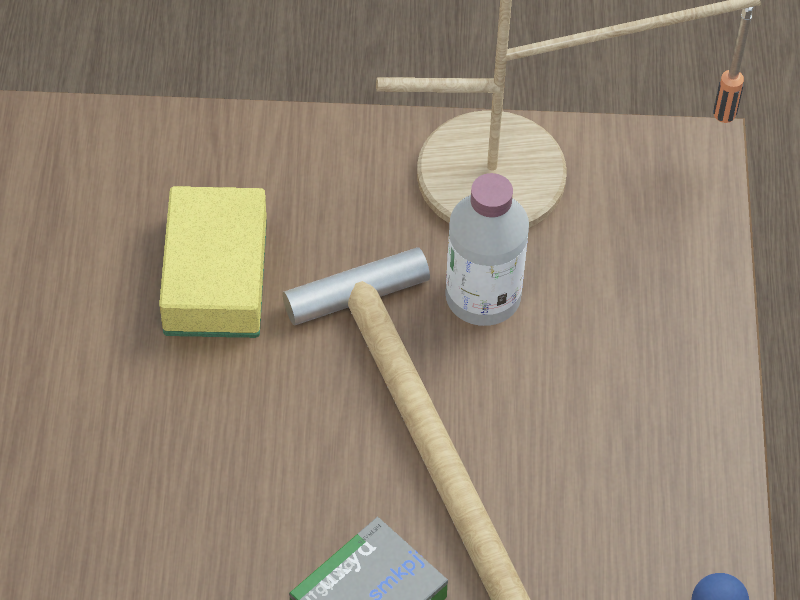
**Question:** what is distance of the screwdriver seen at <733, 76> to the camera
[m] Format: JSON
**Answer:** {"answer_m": 1.67}

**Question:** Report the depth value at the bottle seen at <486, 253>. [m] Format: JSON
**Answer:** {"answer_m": 1.60}

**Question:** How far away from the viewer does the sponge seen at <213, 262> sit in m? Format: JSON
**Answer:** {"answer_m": 1.65}

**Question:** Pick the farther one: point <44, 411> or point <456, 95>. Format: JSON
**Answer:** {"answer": "point <456, 95>"}

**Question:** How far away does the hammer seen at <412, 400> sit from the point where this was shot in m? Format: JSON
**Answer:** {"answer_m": 1.61}

